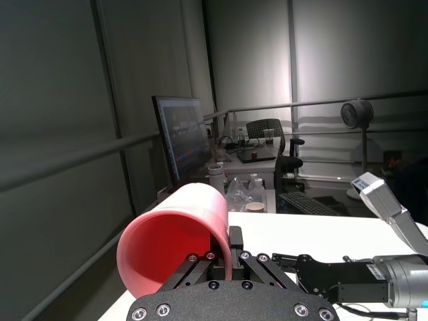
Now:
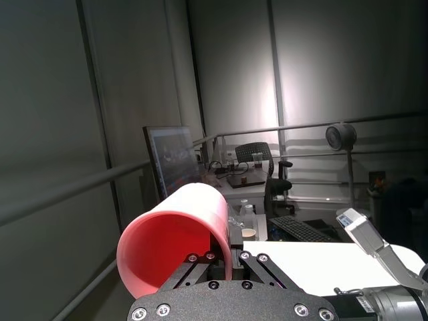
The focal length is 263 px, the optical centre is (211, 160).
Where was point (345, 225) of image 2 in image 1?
[360, 189]
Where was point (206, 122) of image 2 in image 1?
[217, 96]
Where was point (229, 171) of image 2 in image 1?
[239, 147]
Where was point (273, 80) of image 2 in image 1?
[288, 53]
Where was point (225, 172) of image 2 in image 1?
[235, 147]
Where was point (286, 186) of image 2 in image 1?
[297, 164]
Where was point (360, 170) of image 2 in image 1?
[375, 149]
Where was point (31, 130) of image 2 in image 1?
[40, 98]
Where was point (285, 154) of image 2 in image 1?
[297, 132]
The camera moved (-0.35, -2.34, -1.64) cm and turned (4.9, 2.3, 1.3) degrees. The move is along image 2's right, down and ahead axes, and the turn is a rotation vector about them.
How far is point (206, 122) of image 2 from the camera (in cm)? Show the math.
Match in image 1: (217, 96)
Lens distortion: small
Without the rotation = (217, 96) rotated by (-4.9, -2.3, -1.3) degrees = (205, 119)
Disparity in y = 119 − 122 = -3 px, too small to triangulate
Depth ≈ 348.9 cm
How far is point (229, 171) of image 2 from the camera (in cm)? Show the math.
Match in image 1: (239, 147)
Lens distortion: small
Without the rotation = (239, 147) rotated by (-4.9, -2.3, -1.3) degrees = (228, 169)
Disparity in y = 169 − 171 = -2 px, too small to triangulate
Depth ≈ 233.4 cm
